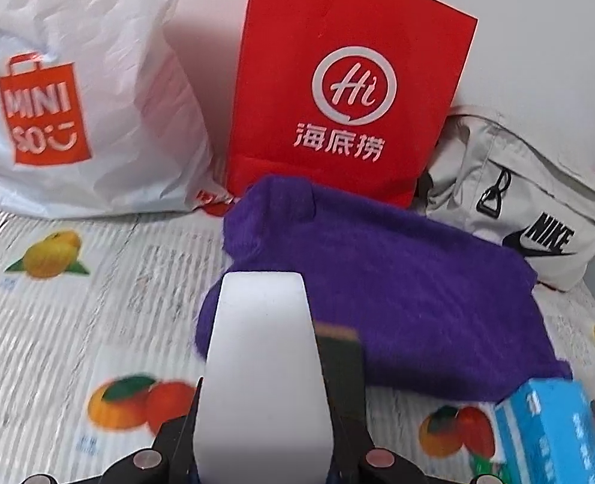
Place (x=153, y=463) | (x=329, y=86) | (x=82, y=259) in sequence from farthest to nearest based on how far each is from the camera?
1. (x=329, y=86)
2. (x=82, y=259)
3. (x=153, y=463)

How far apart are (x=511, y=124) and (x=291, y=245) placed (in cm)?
30.9

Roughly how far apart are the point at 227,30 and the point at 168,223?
245 mm

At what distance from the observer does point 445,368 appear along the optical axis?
25.9 cm

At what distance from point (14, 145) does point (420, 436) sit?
1.394 feet

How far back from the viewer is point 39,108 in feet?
0.74

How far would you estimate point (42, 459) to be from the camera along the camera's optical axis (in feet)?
0.54

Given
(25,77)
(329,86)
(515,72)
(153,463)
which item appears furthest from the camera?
(515,72)

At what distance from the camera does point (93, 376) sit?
0.721ft

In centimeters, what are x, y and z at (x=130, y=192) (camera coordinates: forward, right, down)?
(31.8, -15.4, -5.0)

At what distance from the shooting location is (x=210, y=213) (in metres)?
0.39

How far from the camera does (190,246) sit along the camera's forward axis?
1.125 ft

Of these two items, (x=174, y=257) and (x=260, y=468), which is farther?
(x=174, y=257)

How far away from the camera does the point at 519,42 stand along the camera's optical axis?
42.3 centimetres

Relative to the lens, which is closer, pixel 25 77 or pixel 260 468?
pixel 260 468

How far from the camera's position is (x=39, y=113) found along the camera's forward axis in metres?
0.23

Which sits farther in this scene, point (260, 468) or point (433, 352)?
point (433, 352)

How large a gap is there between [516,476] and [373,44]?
40.5 cm

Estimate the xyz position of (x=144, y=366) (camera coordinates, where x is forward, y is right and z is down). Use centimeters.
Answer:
(23.9, -11.1, 8.8)

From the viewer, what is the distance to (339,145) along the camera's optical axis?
0.39m

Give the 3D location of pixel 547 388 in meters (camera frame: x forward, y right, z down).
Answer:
(0.239, 0.215, 0.111)

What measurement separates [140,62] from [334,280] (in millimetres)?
255

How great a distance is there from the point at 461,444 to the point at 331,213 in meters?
0.27
